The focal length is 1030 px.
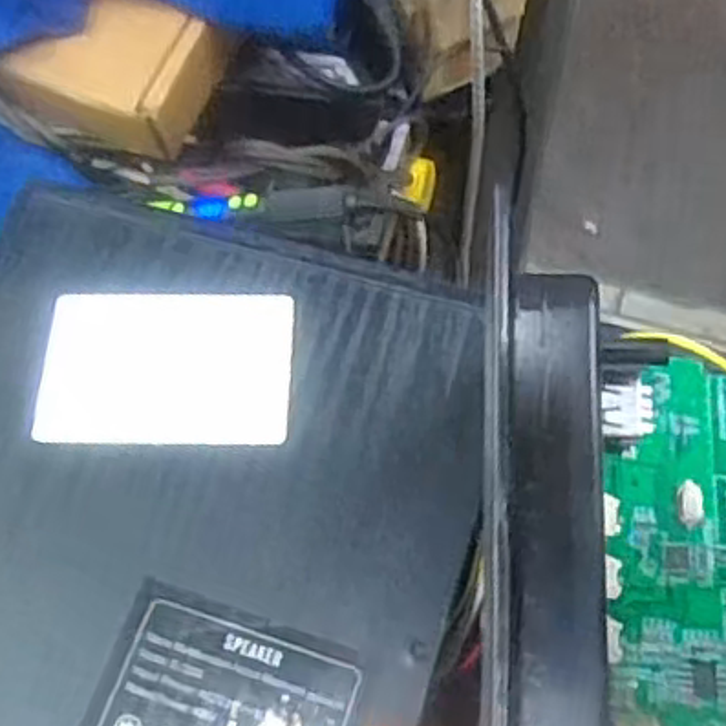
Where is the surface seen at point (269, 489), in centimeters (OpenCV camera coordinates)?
(-2.1, 2.9, 23.5)

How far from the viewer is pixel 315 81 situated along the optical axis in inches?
22.94

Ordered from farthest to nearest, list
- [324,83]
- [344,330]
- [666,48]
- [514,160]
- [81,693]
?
[666,48] → [514,160] → [324,83] → [344,330] → [81,693]

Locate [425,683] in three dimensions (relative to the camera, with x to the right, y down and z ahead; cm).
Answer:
(1.3, 6.6, 21.5)

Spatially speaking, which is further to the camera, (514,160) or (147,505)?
(514,160)

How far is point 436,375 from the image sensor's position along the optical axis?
0.247 m

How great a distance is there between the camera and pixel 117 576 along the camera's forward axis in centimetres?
22.6

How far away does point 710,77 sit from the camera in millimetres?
2242

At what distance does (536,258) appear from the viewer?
172.9 centimetres

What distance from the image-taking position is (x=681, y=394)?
18.6 centimetres

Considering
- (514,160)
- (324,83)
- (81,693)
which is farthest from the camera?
(514,160)

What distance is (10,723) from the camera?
8.41 inches

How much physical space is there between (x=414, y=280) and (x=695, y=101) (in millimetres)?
2177

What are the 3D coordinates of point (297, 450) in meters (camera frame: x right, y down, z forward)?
(-0.015, 0.020, 0.239)

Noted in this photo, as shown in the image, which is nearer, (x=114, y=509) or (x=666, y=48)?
(x=114, y=509)

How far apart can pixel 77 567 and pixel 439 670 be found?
0.268 feet

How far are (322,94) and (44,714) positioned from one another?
43.6cm

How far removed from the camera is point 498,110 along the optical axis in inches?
27.34

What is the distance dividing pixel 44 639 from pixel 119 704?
0.072 ft

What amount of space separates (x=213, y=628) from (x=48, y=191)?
0.418 ft

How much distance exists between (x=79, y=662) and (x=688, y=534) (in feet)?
0.417

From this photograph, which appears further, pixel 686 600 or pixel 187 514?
pixel 187 514

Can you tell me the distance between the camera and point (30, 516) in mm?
231
